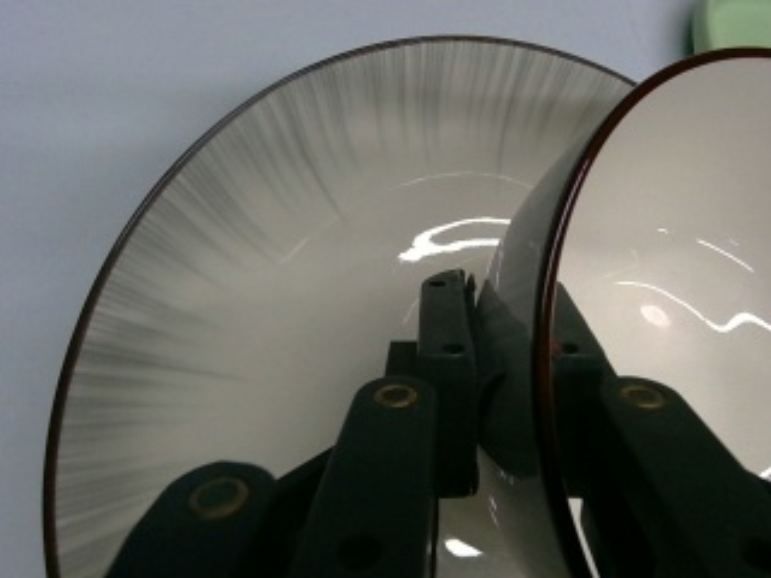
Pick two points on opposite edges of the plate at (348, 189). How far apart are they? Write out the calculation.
True span ≈ 13.2 cm
Edges: (46, 538), (488, 38)
Span in the image = √((488 − 46)² + (538 − 38)²) = 667 px
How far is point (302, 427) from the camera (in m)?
0.13
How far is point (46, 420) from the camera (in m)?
0.11
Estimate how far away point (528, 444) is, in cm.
7.1
